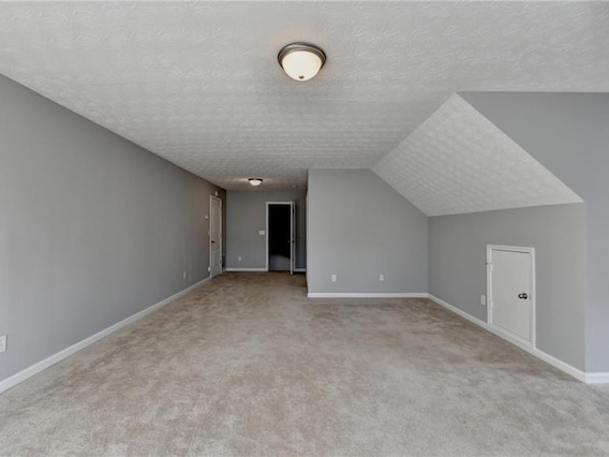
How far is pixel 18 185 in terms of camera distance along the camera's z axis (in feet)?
7.83

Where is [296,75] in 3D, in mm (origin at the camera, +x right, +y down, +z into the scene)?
(-50, -979, 1961)

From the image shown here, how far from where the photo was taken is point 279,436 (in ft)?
5.75

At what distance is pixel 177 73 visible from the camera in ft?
7.20

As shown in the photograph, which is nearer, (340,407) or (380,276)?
(340,407)

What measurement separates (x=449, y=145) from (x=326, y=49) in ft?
5.96

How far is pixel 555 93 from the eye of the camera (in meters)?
2.41

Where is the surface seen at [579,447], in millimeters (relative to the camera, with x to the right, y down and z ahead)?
(1494, 1191, 1633)

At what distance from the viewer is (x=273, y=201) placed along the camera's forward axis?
337 inches

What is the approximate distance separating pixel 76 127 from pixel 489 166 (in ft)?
13.1

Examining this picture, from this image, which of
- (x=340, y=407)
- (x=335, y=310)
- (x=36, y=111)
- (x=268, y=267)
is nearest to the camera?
(x=340, y=407)

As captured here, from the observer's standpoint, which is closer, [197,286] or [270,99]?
[270,99]

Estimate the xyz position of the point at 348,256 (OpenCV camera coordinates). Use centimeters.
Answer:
(78, 49, 530)

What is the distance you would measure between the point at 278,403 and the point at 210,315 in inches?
91.7

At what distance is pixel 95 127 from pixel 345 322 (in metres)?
3.58

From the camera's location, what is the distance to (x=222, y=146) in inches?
156

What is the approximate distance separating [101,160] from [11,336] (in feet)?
6.04

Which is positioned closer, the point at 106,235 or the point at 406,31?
the point at 406,31

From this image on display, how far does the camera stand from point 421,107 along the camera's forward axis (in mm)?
2724

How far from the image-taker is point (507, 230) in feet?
10.6

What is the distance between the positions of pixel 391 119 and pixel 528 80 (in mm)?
1105

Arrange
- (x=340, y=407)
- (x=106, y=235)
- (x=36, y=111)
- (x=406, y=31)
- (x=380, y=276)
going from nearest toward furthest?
1. (x=406, y=31)
2. (x=340, y=407)
3. (x=36, y=111)
4. (x=106, y=235)
5. (x=380, y=276)

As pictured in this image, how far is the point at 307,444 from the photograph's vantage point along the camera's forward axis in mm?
1680
